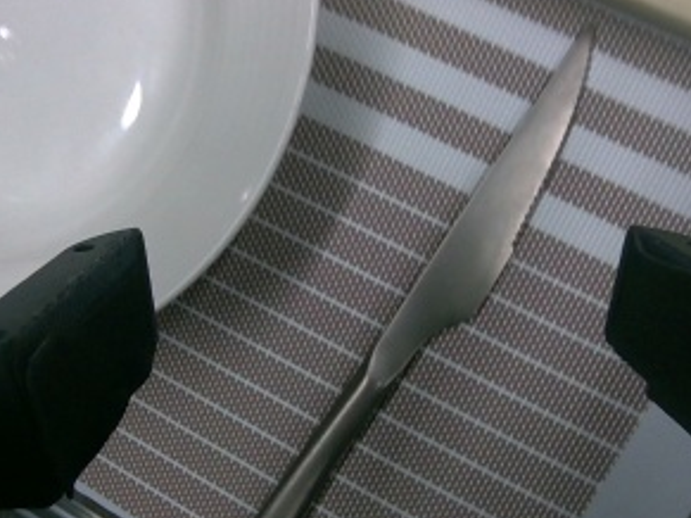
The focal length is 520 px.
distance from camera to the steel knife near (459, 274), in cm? 16.5 cm
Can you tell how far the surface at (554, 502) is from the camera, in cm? 16.5 cm
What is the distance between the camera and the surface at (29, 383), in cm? 6.1 cm
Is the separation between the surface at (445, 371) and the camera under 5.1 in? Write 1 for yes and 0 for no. 0
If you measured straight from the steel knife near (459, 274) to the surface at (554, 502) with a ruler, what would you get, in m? 0.081 m
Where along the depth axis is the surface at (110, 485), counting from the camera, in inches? 7.3 in
